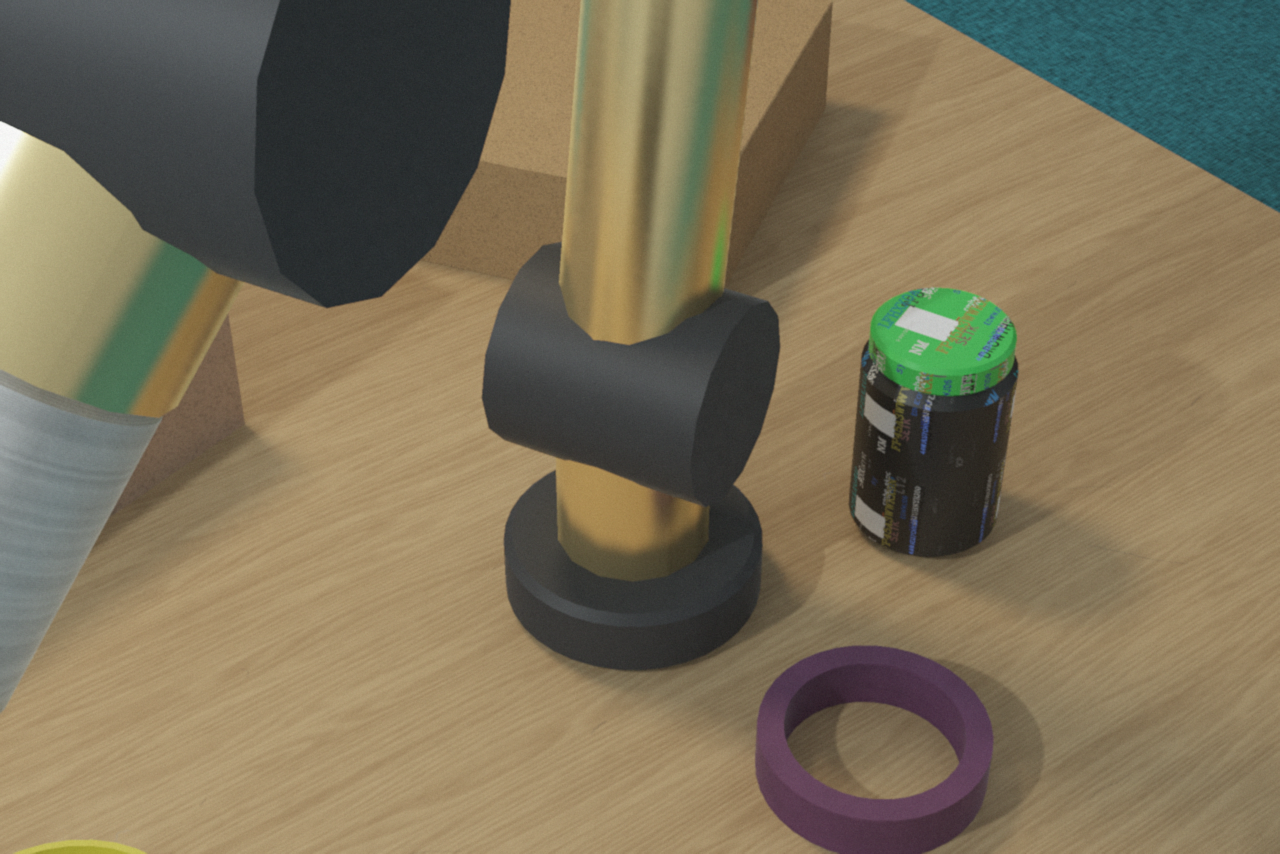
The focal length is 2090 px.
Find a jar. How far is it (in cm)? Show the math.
Position in the image: (933, 421)
Edge pixels: (922, 556), (946, 288)
Span in pixels = √((946 − 922)² + (556 − 288)²) = 269 px
Real span ≈ 12.6 cm
Distance = focal length × real span / span in pixels = 2090 × 12.6 / 269 = 97.9 cm
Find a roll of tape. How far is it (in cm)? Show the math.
Position in the image: (861, 816)
Edge pixels: (755, 749), (992, 749)
Span in pixels = 992 − 755 = 237 px
Real span ≈ 9.8 cm
Distance = focal length × real span / span in pixels = 2090 × 9.8 / 237 = 86.4 cm
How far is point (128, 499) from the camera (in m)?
1.013
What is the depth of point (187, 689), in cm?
92.0
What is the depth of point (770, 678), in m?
0.926
